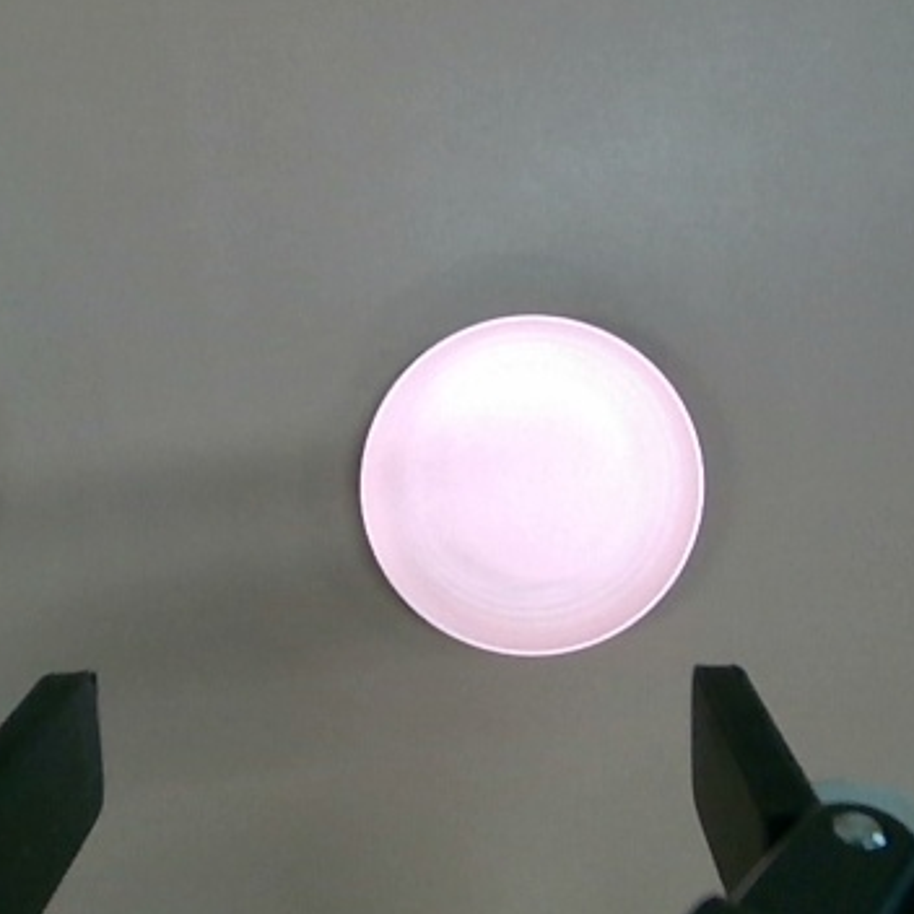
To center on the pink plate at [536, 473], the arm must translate right.
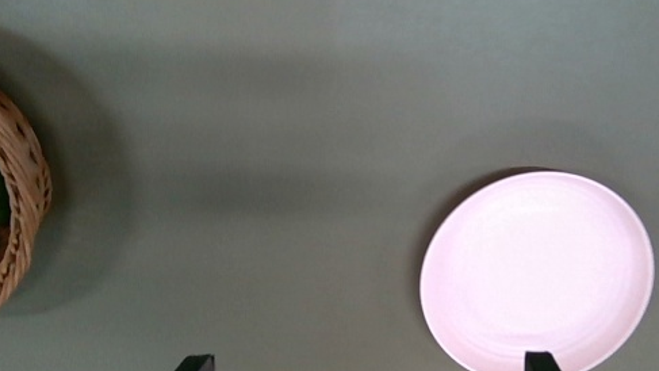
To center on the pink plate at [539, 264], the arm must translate right.
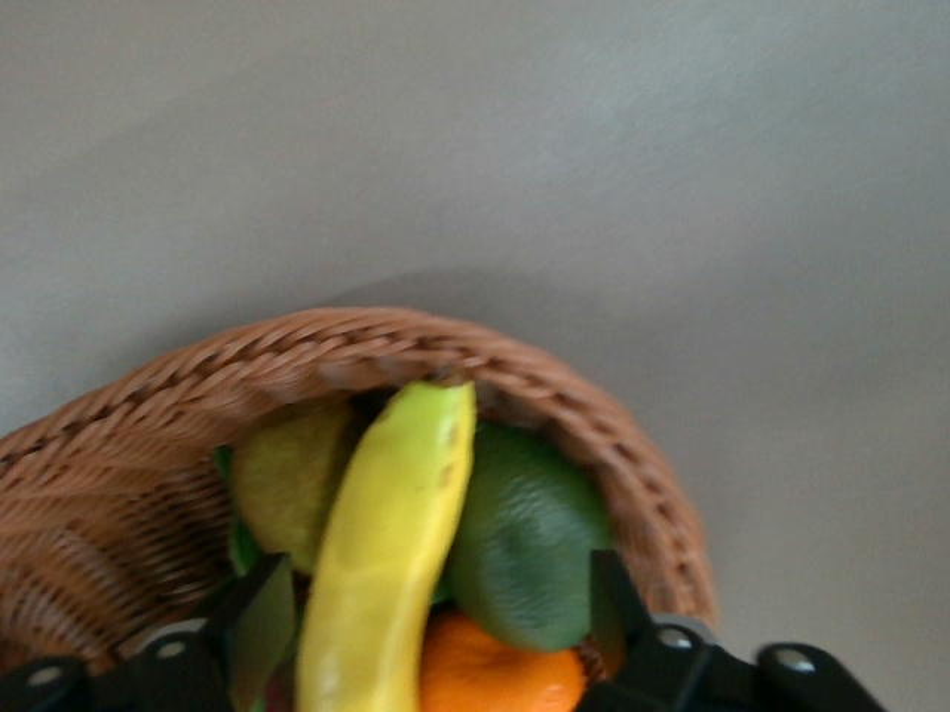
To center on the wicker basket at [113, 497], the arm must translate left.
